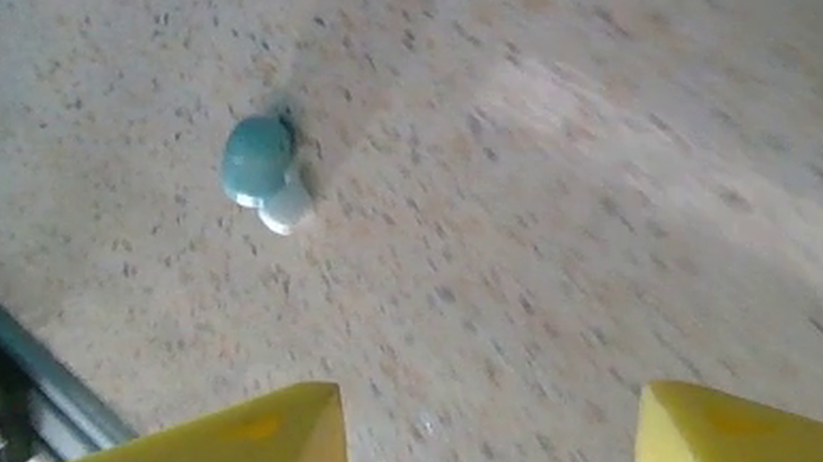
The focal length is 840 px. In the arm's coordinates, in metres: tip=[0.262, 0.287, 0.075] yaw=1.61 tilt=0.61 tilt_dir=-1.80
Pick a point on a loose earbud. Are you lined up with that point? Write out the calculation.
Loose earbud: at (261, 165)
Spot straight below the gripper: (694, 222)
Error right in the image ≈ -0.096 m
Error up in the image ≈ -0.006 m, ignoring height (the point only appears above the landing spot because of the viewpoint)
Image right, in the arm's axes = (cos(yaw), sin(yaw)) = (cos(1.61), sin(1.61)) = (-0.039, 0.999)
Image up, in the arm's axes = (-sin(yaw), cos(yaw)) = (-0.999, -0.039)
Move = error right × image right + error up × image up = -0.096 × (-0.039, 0.999) + (-0.006) × (-0.999, -0.039) = (0.010, -0.096) m
New position = tip + move = (0.262, 0.287) + (0.010, -0.096) = (0.272, 0.191) m
Distance to move = √(0.010² + (-0.096)²) = 0.097 m
Lined up (within 0.02 m)? 0.097 ≥ 0.02, so no
